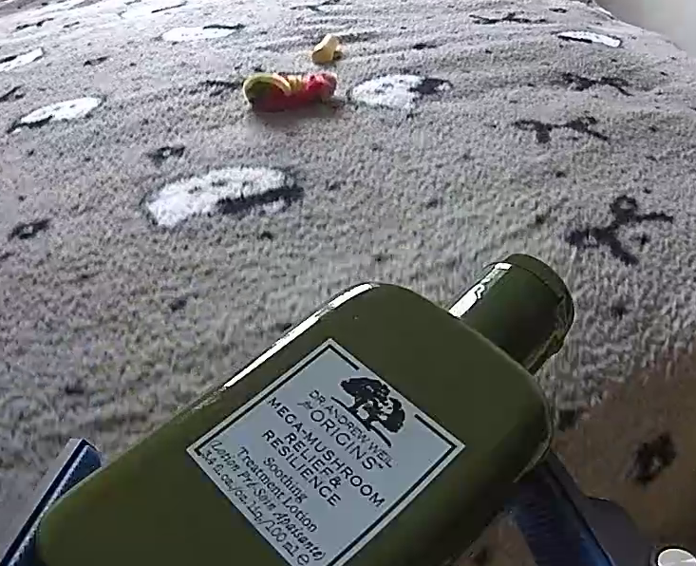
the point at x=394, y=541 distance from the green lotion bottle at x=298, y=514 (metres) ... 0.014
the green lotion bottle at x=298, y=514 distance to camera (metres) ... 0.077
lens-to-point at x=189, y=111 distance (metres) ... 0.467
